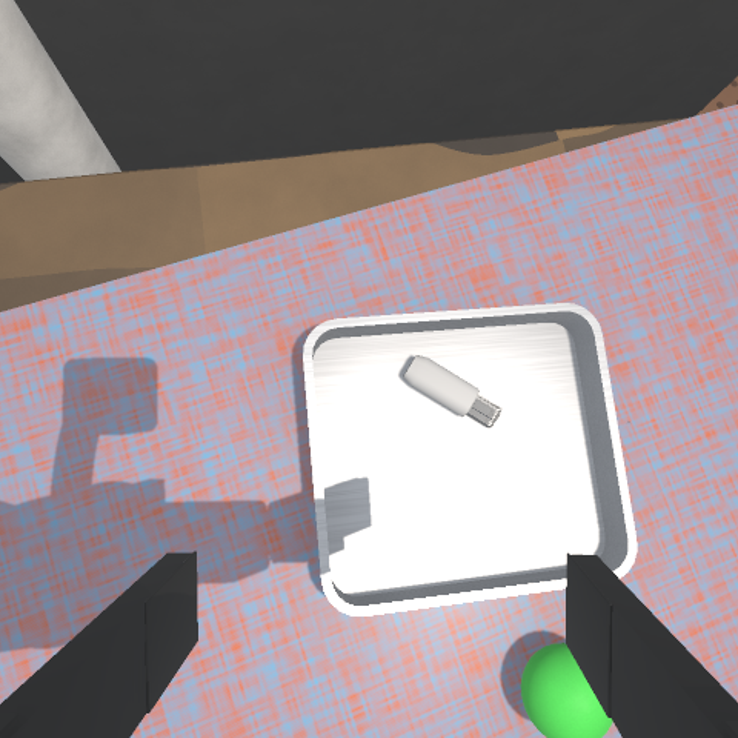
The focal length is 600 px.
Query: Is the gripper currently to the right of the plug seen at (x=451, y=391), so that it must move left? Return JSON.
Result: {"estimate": false}
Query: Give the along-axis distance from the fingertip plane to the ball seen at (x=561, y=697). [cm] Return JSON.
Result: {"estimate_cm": 11.7}
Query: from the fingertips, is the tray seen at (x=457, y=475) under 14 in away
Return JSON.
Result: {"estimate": true}
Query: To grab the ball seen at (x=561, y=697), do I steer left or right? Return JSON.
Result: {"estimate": "right"}
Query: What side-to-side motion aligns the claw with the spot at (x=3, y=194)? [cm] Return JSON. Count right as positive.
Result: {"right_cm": -20.1}
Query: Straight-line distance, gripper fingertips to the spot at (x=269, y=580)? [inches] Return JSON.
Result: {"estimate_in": 6.6}
